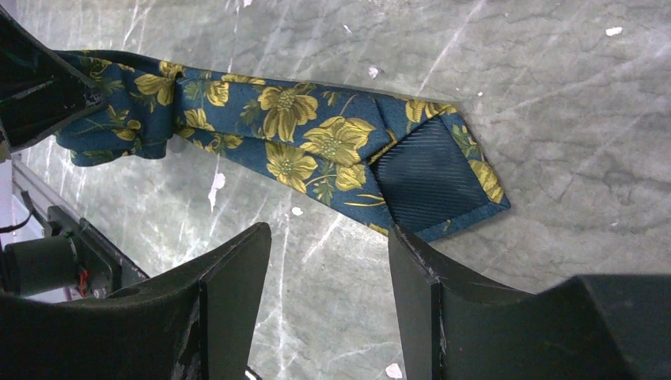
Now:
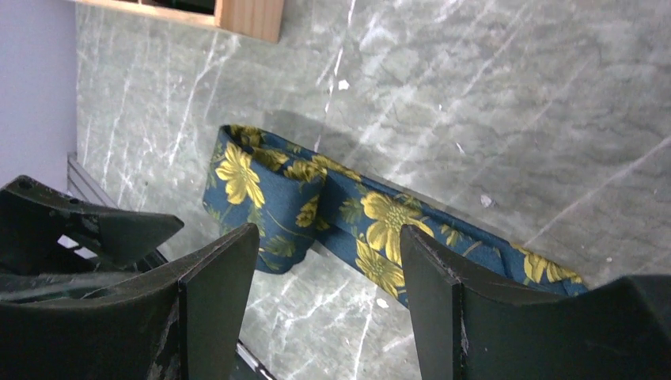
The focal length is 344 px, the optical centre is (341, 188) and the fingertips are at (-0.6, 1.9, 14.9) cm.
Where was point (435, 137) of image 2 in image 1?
[326, 25]
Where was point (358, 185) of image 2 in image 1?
[256, 87]
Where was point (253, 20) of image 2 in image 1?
out of view
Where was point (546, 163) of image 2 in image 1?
[417, 18]
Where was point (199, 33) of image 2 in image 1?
out of view
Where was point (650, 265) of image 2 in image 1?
[512, 87]
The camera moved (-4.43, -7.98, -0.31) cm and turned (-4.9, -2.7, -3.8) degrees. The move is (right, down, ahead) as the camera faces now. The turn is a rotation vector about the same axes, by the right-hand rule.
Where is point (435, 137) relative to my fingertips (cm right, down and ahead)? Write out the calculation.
In image 1: (326, 25)
Lens distortion: small
Corrected for the turn = (326, 25) rotated by (4.9, 2.7, 3.8) degrees = (354, -13)
Disparity in y = -13 − 137 = -150 px
Pixels from centre = -13 − 188 = -201 px
Depth = (focal length × move down − pixels from centre × move ahead) / disparity = (344 × (-7.98) − (-201) × (-0.31)) / (-150) = (-2745.12 − 62.31) / (-150) = -2807.43 / (-150) = 18.7 cm
Right of the camera = (x − centre x) × depth / focal length = (435 − 341) × 18.7 / 344 = 5.1 cm
Down from the camera = (y − centre y) × depth / focal length = (137 − 188) × 18.7 / 344 = -2.8 cm
From the fingertips = (right, down, depth) − fingertips = (5.1, -2.8, 18.7) − (-0.6, 1.9, 14.9) = (5.7, -4.7, 3.8) cm
Between the fingers? no
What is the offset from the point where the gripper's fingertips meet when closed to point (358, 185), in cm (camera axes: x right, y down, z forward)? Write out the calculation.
In image 1: (256, 87)
Lens distortion: small
Corrected for the turn = (256, 87) rotated by (4.9, 2.7, 3.8) degrees = (279, 50)
Disparity in y = 50 − 185 = -135 px
Pixels from centre = 50 − 188 = -138 px
Depth = (focal length × move down − pixels from centre × move ahead) / disparity = (344 × (-7.98) − (-138) × (-0.31)) / (-135) = (-2745.12 − 42.78) / (-135) = -2787.9 / (-135) = 20.7 cm
Right of the camera = (x − centre x) × depth / focal length = (358 − 341) × 20.7 / 344 = 1.0 cm
Down from the camera = (y − centre y) × depth / focal length = (185 − 188) × 20.7 / 344 = -0.2 cm
From the fingertips = (right, down, depth) − fingertips = (1.0, -0.2, 20.7) − (-0.6, 1.9, 14.9) = (1.6, -2.1, 5.8) cm
Between the fingers? no
